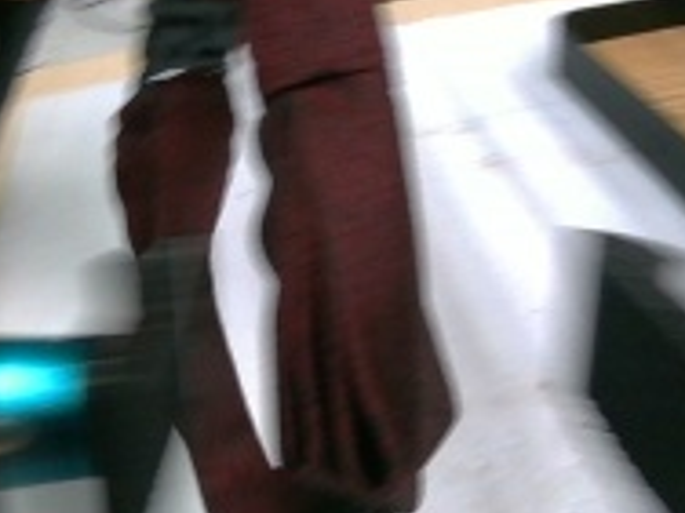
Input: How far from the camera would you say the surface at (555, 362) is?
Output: It's about 28.0 cm away.
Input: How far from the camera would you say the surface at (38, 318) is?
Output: It's about 32.4 cm away.
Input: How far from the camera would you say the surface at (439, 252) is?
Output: It's about 33.2 cm away.
